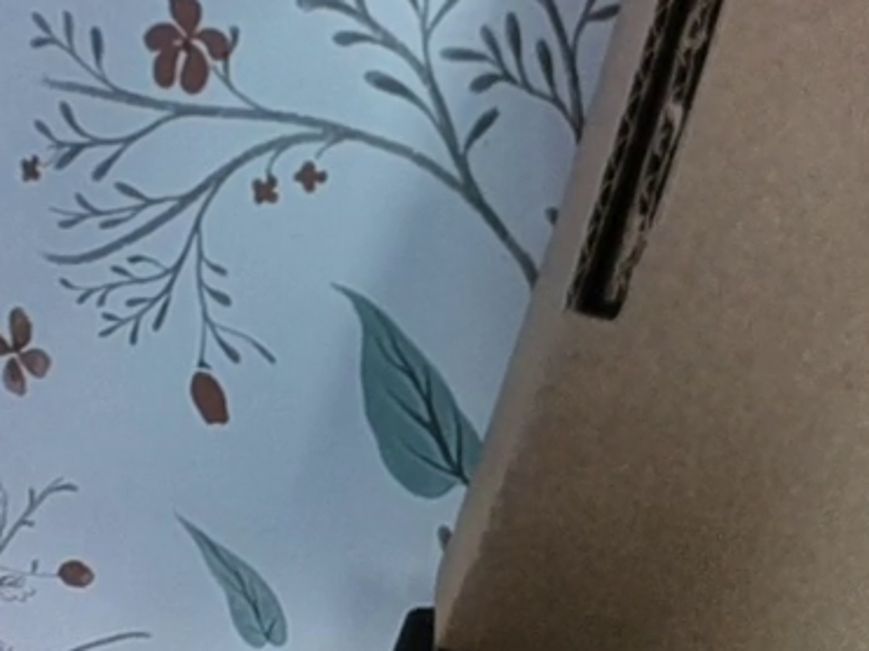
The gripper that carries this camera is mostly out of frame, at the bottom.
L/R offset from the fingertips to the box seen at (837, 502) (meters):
right by 0.038
